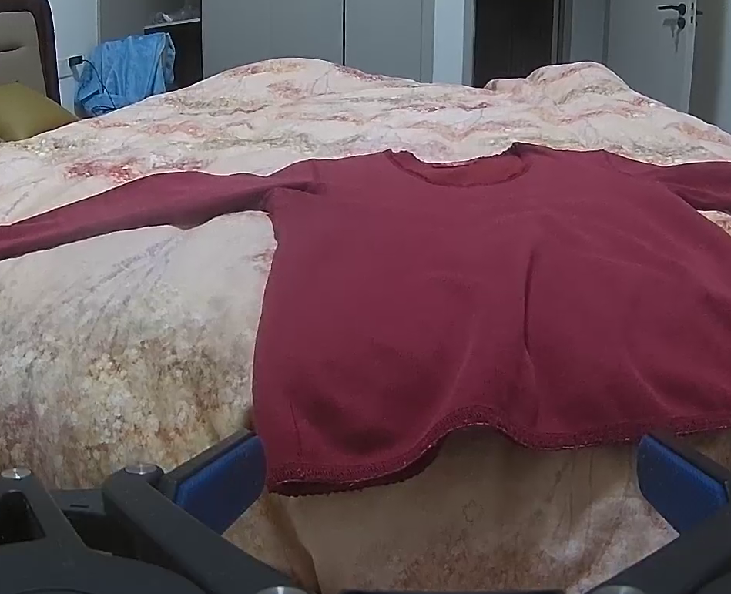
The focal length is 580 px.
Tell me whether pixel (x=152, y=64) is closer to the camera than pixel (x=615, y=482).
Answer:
No
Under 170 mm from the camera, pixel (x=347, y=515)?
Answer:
No
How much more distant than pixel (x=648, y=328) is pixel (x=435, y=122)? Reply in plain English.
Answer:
The offset in depth of pixel (x=435, y=122) relative to pixel (x=648, y=328) is 764 mm.
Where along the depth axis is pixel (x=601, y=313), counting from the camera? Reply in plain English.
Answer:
The distance between the lens and pixel (x=601, y=313) is 327 mm.
